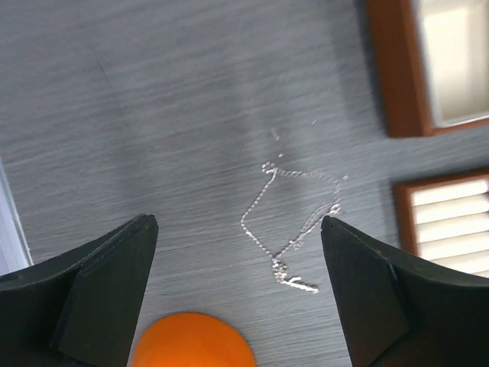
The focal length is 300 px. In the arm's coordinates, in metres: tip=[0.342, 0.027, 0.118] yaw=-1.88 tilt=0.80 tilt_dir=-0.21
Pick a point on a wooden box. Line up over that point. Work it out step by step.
Wooden box: at (418, 61)
Going straight down, the gripper lands at: (252, 196)
Error right in the image ≈ 0.104 m
Error up in the image ≈ 0.089 m
Image right, in the arm's axes = (cos(yaw), sin(yaw)) = (cos(-1.88), sin(-1.88)) = (-0.304, -0.953)
Image up, in the arm's axes = (-sin(yaw), cos(yaw)) = (0.953, -0.304)
Move = error right × image right + error up × image up = 0.104 × (-0.304, -0.953) + 0.089 × (0.953, -0.304) = (0.053, -0.126) m
Target = tip + move = (0.342, 0.027) + (0.053, -0.126) = (0.395, -0.099) m
Length of the move = √(0.053² + (-0.126)²) = 0.137 m
Lined up before moving (within 0.02 m)? 0.137 ≥ 0.02, so no
